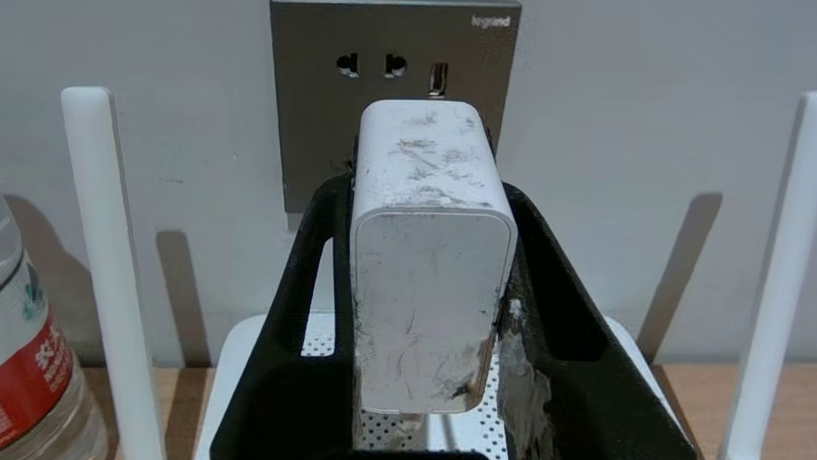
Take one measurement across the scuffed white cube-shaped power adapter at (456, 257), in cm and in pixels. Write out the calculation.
Real size ≈ 3.0 cm
Opposite edges: (350, 257), (514, 257)
Size in the image = 514 − 350 = 164 px
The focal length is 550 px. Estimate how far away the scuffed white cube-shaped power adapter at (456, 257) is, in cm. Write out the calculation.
Depth = focal length × real size ÷ size in the image = 550 × 3.0 ÷ 164 = 10.1 cm
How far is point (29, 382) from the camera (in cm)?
18.1
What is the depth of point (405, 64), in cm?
19.2
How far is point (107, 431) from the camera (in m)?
0.246
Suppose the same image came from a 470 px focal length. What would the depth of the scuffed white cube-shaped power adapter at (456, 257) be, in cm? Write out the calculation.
Depth = focal length × real size ÷ size in the image = 470 × 3.0 ÷ 164 = 8.6 cm
